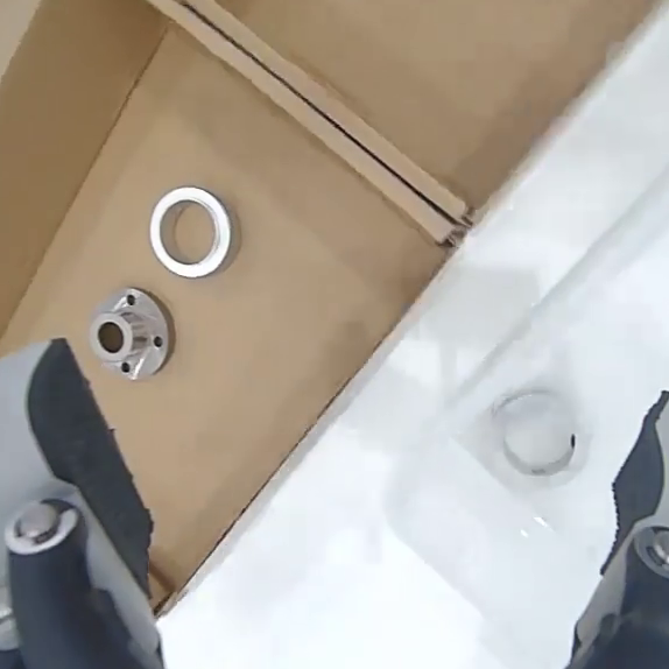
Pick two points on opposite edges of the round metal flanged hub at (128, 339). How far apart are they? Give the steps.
Real size ≈ 4.8 cm
Edges: (103, 365), (161, 307)
Size in the image = √((161 - 103)² + (365 - 307)²) = 82 px
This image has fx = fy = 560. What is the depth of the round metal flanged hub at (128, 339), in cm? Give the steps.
Depth = focal length · real size / size in the image = 560 · 4.8 / 82 = 32.8 cm
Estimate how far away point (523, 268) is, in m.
0.280
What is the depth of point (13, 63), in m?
0.266
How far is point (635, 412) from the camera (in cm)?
27.7
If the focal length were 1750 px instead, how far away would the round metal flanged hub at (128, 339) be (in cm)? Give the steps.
Depth = focal length · real size / size in the image = 1750 · 4.8 / 82 = 102.4 cm
